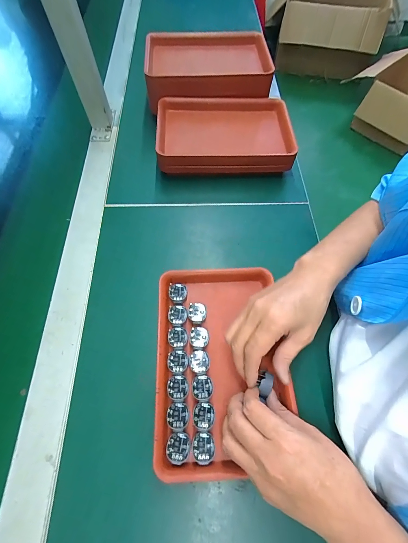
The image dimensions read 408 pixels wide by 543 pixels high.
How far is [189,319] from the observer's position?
354 millimetres

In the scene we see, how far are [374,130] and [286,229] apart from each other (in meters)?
1.463

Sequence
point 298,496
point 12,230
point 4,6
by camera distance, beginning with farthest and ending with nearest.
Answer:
point 4,6, point 12,230, point 298,496

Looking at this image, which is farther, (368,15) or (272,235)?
(368,15)

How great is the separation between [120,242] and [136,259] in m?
0.037

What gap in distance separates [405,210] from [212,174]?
303 millimetres

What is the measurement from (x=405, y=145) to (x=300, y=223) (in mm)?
1527

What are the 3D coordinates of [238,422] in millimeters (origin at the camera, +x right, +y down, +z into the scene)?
(34, 150, 265)

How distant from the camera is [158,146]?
446 mm

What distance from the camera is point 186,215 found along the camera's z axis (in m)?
0.452

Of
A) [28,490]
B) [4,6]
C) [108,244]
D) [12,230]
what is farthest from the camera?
[4,6]

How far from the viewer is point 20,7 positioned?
0.890 m

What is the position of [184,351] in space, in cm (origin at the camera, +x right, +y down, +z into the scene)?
(-2.4, 10.0, 33.6)

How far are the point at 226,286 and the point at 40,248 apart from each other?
480 millimetres

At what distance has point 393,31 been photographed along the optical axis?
6.293 ft

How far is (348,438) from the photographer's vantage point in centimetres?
27.5

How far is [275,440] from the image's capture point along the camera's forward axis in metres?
0.236

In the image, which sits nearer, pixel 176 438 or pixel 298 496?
pixel 298 496

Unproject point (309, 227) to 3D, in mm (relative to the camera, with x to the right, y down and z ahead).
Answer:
(173, -73, 439)

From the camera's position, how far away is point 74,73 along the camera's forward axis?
17.59 inches

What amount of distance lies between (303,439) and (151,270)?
0.285 meters

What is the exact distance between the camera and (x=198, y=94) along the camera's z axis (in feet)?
1.648
